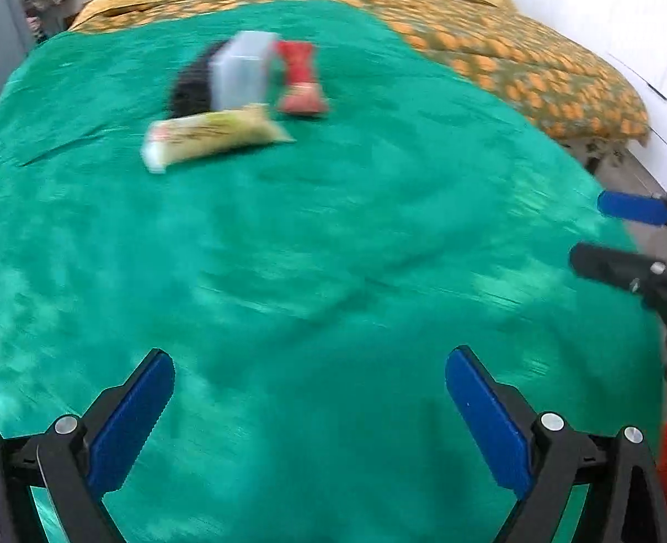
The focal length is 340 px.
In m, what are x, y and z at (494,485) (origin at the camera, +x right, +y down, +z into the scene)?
(0.067, 0.087, 0.107)

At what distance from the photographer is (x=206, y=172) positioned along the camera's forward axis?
0.204 meters

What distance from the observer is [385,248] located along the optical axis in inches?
6.89

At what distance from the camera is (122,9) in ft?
2.001

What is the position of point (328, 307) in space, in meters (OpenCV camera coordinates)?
(-0.002, 0.016, 0.151)

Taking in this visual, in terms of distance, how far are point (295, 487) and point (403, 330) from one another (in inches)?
3.16

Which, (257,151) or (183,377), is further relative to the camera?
(257,151)

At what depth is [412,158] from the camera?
0.229 meters

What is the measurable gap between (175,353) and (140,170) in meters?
0.145

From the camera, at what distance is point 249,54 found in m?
0.208

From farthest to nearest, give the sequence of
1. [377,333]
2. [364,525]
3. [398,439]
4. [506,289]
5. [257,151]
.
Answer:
[257,151]
[506,289]
[377,333]
[398,439]
[364,525]

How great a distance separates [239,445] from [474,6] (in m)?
1.363

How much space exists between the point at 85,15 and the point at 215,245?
1040mm

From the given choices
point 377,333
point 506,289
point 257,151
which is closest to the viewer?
point 377,333

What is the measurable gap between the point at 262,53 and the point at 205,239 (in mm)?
154

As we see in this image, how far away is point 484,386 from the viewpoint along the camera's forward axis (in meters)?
0.086

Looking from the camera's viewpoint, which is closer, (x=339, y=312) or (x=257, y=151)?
(x=339, y=312)

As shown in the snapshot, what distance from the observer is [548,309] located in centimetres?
16.1

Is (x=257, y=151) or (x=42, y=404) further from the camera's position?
(x=257, y=151)

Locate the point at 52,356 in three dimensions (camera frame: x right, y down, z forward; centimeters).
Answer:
(-13.6, 4.3, 11.9)

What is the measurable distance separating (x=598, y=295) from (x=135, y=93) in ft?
1.462

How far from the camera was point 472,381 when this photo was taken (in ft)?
0.304

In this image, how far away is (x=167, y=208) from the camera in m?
0.182
